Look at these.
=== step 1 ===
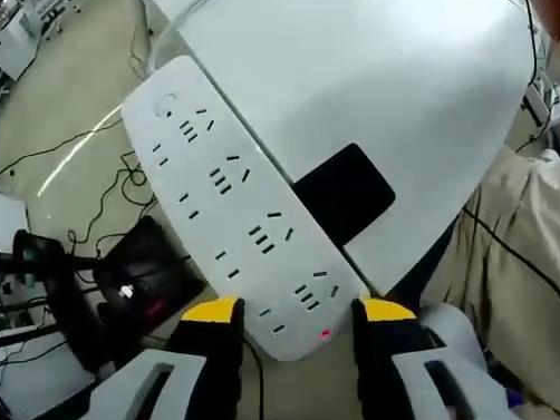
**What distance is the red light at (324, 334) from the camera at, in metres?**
0.124

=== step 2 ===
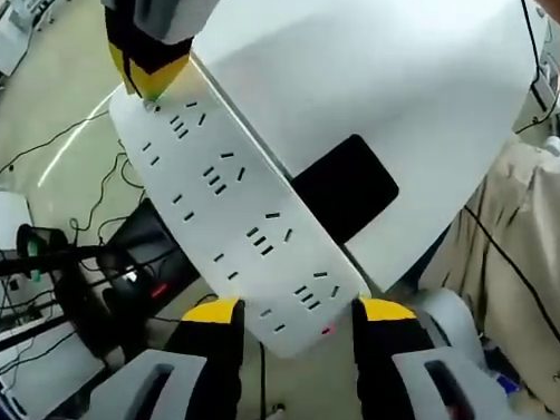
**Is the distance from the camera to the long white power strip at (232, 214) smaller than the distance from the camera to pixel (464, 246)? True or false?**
true

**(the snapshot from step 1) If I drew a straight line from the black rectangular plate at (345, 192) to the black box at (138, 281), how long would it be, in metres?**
0.936

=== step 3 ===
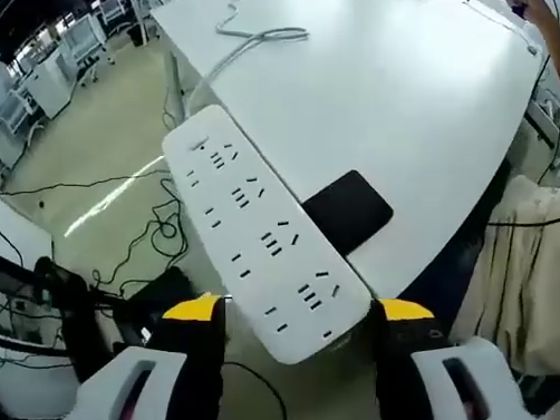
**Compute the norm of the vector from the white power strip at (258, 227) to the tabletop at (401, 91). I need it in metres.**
0.224

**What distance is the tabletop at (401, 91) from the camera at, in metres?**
0.221

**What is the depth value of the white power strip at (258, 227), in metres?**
0.158

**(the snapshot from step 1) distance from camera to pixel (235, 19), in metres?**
0.171

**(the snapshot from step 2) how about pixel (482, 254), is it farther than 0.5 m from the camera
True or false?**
false

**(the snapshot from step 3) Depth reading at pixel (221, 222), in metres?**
0.164

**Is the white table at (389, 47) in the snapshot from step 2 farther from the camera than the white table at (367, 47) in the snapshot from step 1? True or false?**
false

